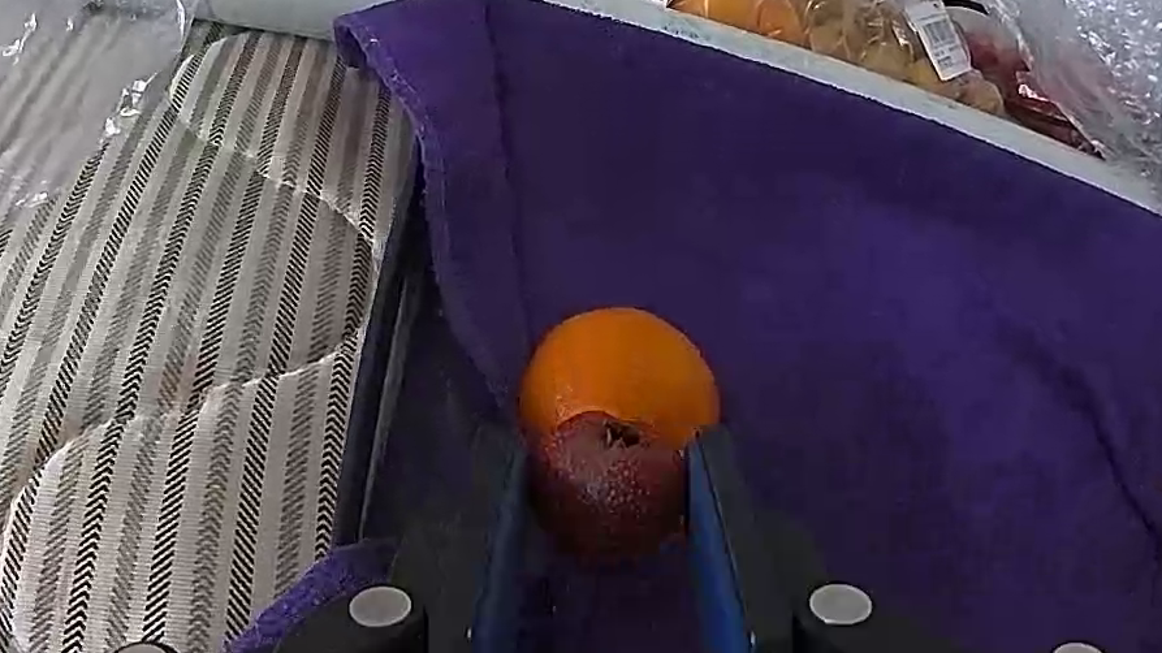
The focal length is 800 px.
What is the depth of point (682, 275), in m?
0.21
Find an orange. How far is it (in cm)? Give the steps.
Pixel: (629, 366)
Edge pixels: (524, 374), (714, 378)
Size in pixels = √((714 − 524)² + (378 − 374)²) = 190 px
Actual size ≈ 3.8 cm
Distance = focal length × actual size ÷ size in pixels = 800 × 3.8 ÷ 190 = 16.0 cm
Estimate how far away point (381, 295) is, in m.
0.14
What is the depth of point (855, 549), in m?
0.17
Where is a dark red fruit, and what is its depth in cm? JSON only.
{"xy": [607, 488], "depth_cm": 10.9}
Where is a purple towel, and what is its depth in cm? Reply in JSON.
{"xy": [968, 359], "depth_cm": 22.9}
